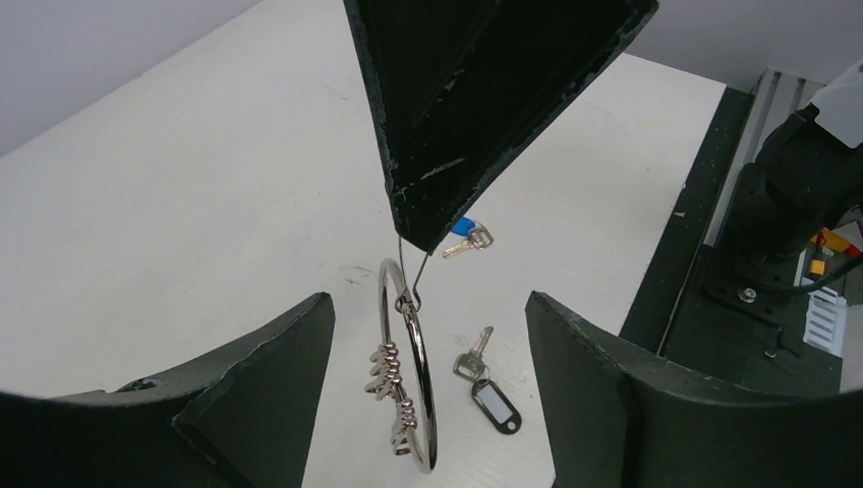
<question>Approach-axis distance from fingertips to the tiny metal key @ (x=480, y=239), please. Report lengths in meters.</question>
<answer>approx. 0.208 m</answer>
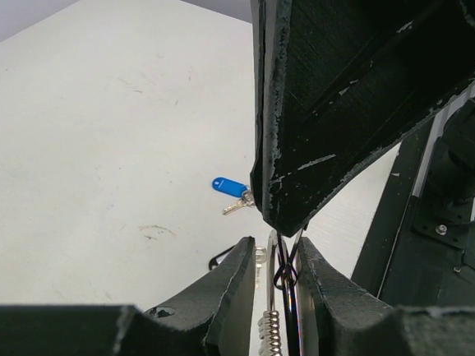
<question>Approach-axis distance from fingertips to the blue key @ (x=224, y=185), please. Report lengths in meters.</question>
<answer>approx. 0.236 m</answer>
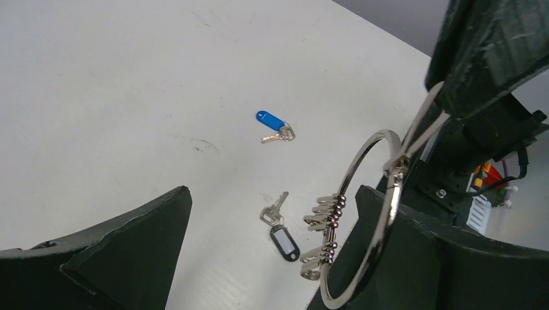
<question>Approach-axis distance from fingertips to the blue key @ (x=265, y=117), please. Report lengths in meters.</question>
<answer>approx. 0.245 m</answer>
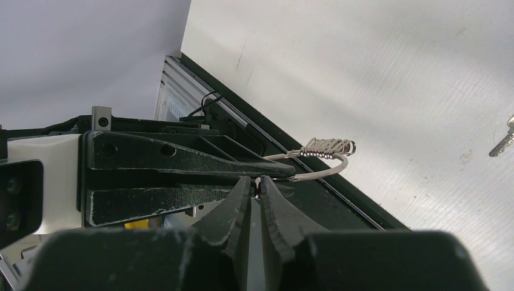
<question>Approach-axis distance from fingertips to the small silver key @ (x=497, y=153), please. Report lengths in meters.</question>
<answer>approx. 0.090 m</answer>
